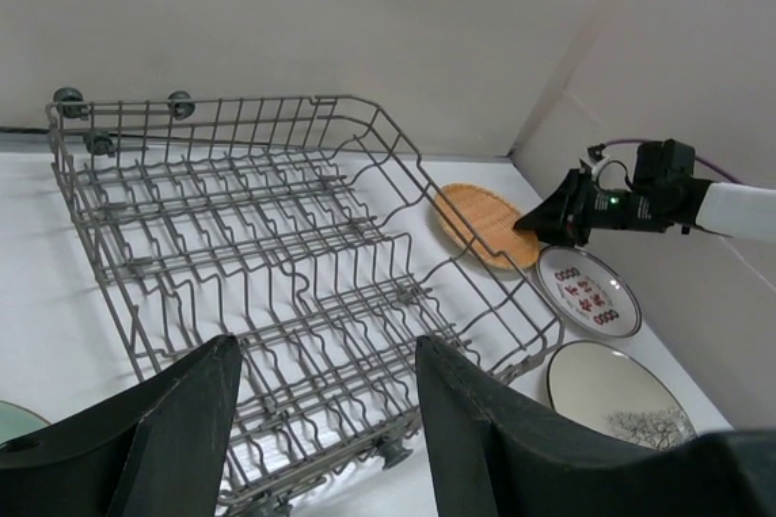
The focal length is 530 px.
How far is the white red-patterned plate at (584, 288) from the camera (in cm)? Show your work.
True size ≈ 17.8 cm
Edges: (545, 249), (632, 335)
Size in pixels = √((632 - 545)² + (335 - 249)²) = 122 px
Depth = focal length × true size / size in pixels = 530 × 17.8 / 122 = 77.3 cm
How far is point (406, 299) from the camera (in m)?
0.656
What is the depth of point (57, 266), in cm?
52.2
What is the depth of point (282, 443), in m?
0.484
